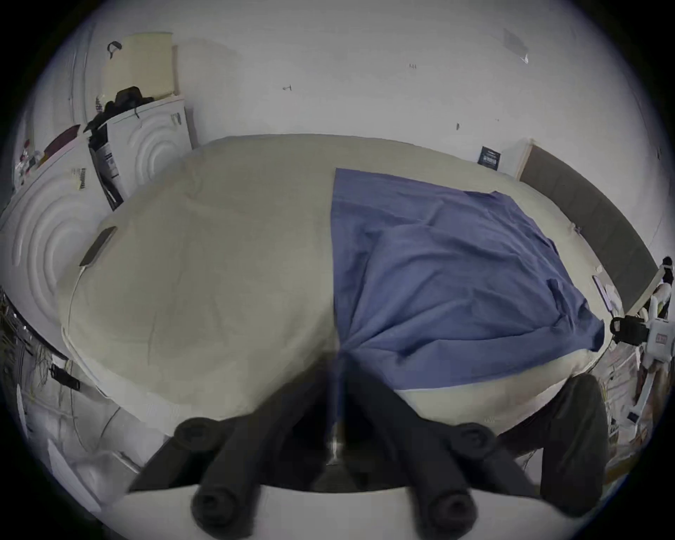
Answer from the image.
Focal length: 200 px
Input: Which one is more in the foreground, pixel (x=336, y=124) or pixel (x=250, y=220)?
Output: pixel (x=250, y=220)
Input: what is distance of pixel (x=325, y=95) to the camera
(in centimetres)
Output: approximately 78.6cm
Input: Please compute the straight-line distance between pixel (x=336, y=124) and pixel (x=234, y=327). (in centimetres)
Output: approximately 113.5cm
